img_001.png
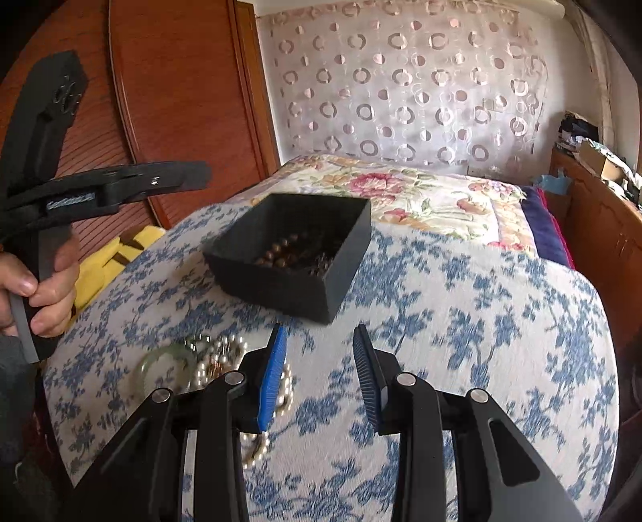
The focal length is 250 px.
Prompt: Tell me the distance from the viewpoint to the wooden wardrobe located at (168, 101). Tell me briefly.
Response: About 68.4cm.

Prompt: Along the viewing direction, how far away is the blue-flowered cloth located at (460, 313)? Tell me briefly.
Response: Depth: 19.0cm.

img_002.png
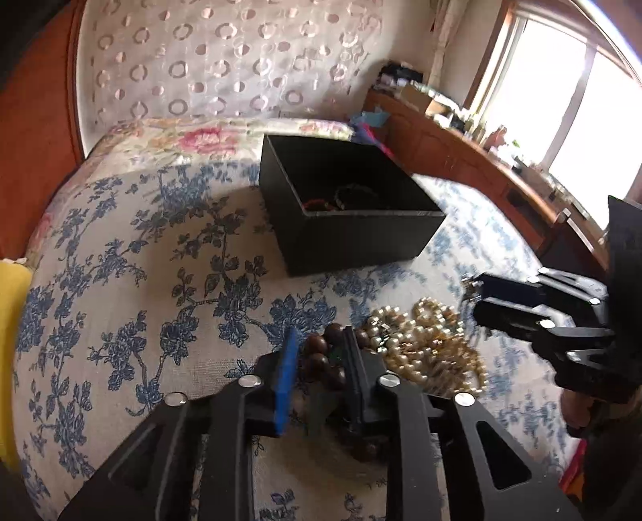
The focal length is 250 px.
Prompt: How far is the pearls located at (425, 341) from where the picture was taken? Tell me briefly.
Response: Depth: 16.0cm.

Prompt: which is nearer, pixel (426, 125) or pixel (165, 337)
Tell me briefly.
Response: Pixel (165, 337) is in front.

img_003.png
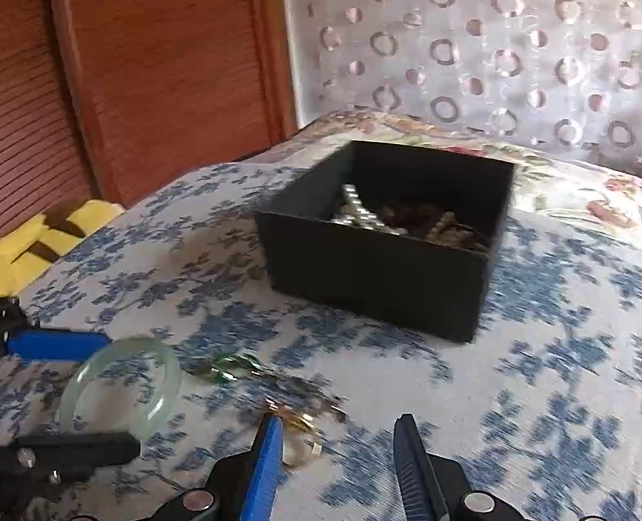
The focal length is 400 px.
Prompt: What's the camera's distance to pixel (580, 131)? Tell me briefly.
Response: 160.7cm, roughly.

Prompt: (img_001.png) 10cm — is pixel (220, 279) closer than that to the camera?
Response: No.

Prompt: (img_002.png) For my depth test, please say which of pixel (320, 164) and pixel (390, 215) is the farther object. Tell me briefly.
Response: That would be pixel (320, 164).

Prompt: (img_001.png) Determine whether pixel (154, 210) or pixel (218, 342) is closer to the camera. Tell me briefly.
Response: Pixel (218, 342), by the look of it.

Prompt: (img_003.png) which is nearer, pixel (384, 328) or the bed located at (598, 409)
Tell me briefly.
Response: Should be the bed located at (598, 409).

